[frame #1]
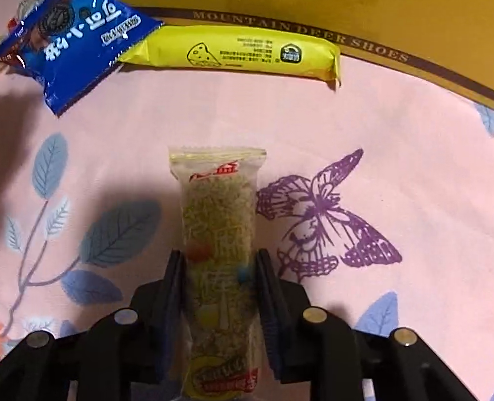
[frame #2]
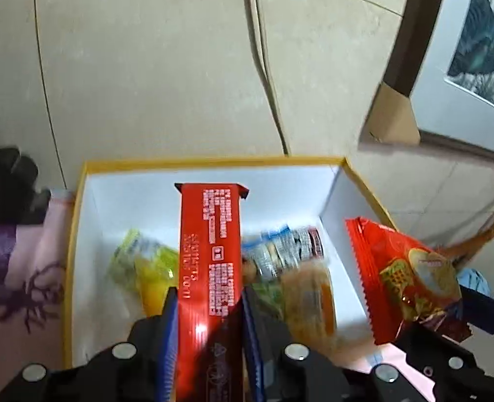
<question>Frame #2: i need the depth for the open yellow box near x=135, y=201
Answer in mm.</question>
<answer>337</answer>
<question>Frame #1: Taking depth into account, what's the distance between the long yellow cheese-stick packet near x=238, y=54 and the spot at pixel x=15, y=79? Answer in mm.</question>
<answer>179</answer>
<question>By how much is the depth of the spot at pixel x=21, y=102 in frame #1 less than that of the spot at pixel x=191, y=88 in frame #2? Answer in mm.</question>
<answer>196</answer>
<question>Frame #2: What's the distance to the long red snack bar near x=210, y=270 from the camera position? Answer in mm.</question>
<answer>114</answer>
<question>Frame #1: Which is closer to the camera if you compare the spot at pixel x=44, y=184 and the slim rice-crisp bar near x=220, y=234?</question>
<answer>slim rice-crisp bar near x=220, y=234</answer>
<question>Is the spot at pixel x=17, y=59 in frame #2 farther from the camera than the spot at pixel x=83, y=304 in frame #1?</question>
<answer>Yes</answer>
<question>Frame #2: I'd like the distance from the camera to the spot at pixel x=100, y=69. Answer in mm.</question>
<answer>311</answer>
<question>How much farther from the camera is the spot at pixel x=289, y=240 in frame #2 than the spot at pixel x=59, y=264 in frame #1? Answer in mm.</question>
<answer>228</answer>
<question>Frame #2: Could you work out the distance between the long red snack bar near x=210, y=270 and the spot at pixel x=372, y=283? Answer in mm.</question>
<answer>71</answer>
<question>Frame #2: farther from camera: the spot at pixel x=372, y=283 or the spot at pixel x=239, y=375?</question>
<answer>spot at pixel x=372, y=283</answer>
